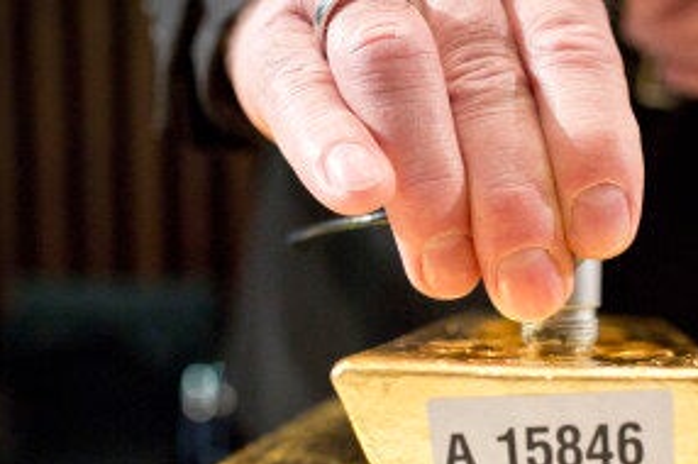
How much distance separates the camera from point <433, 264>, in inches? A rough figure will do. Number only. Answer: 13
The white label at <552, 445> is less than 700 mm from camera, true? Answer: Yes
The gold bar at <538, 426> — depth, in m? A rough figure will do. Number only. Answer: 0.33
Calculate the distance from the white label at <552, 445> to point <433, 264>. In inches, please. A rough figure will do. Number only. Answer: 2
